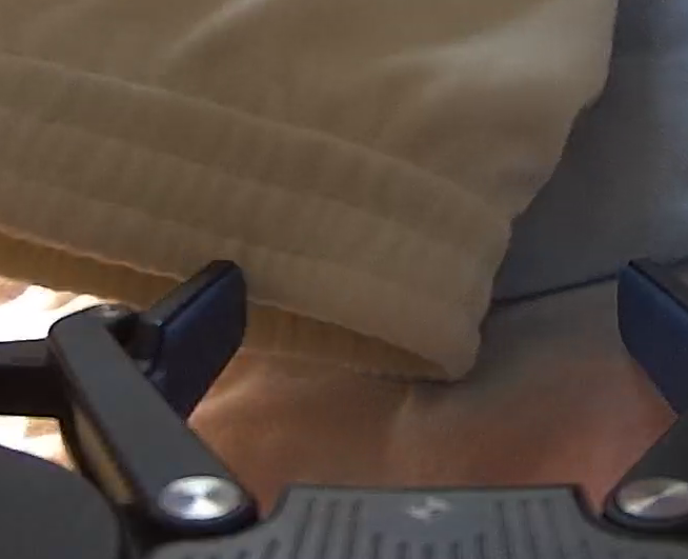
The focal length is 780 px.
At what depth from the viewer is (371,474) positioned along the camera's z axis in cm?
17.5

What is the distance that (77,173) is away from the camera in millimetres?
124

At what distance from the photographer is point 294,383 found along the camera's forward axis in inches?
7.98

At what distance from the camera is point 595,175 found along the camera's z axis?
202 mm

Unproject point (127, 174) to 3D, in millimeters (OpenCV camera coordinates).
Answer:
(-36, -16, 125)

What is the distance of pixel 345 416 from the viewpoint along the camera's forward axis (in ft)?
0.623

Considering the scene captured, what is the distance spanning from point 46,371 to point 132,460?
0.079 feet

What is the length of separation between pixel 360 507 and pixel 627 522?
2.1 centimetres

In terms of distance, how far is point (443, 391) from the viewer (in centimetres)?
18.2

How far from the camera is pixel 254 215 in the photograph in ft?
0.424

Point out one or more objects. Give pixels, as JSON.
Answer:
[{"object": "cream knitted garment", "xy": [167, 25]}]

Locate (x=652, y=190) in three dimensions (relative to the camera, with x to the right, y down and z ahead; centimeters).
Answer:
(7.9, -2.1, 19.0)

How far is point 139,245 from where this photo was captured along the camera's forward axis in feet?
0.410

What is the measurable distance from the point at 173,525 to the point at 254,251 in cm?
7.2

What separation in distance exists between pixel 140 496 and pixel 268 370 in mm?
139
